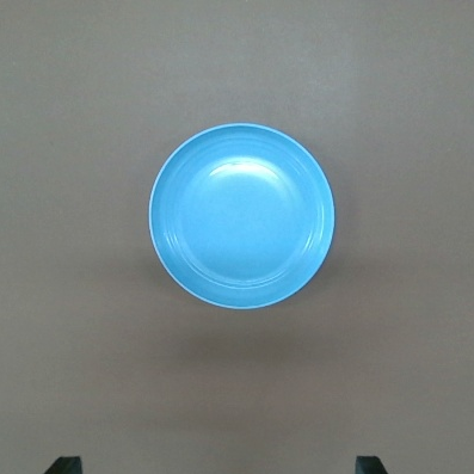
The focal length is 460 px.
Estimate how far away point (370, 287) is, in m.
0.534
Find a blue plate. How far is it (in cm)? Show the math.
Location: (241, 202)
Edges: (149, 216), (333, 216)
Span in the image = 333 - 149 = 184 px
Real span ≈ 19.6 cm
Depth = focal length × real span / span in the image = 460 × 19.6 / 184 = 49.0 cm
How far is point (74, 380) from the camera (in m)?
0.572
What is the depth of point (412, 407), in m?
0.575
